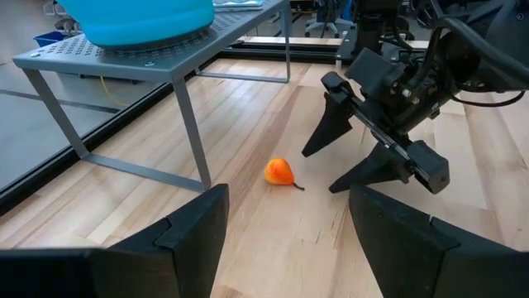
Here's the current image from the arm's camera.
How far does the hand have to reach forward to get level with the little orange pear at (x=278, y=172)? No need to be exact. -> 19 centimetres
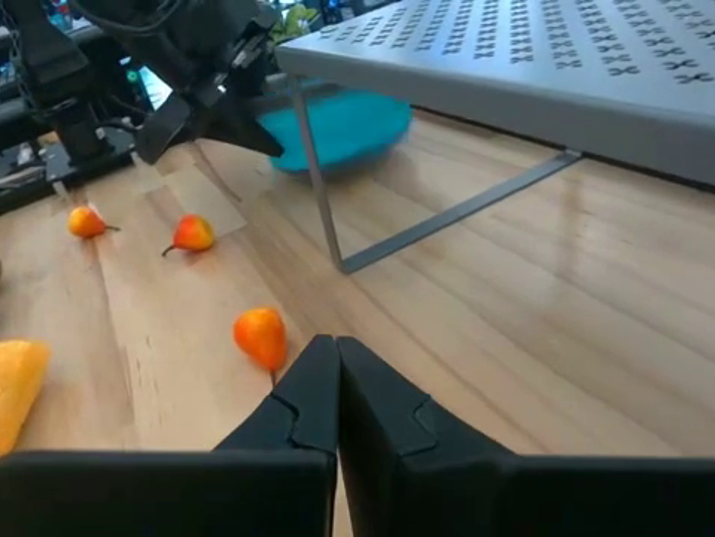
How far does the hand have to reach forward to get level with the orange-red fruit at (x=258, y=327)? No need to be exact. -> 15 centimetres
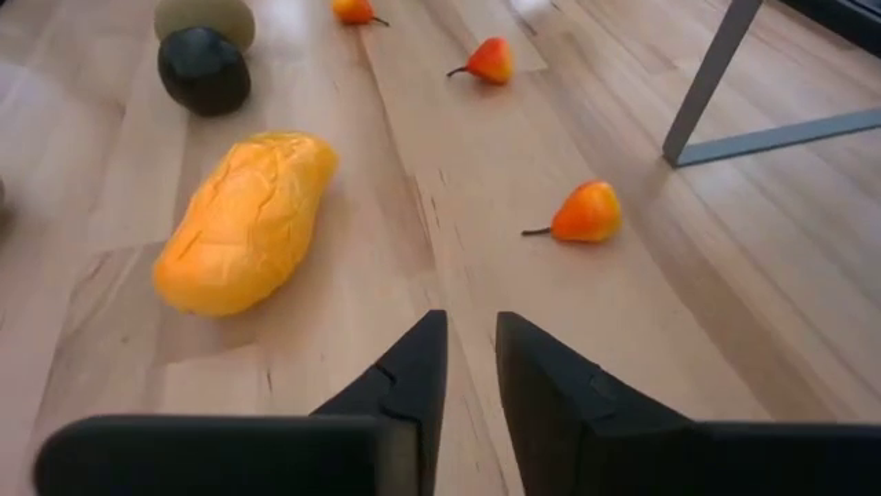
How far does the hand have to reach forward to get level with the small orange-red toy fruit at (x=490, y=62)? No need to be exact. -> 25 centimetres
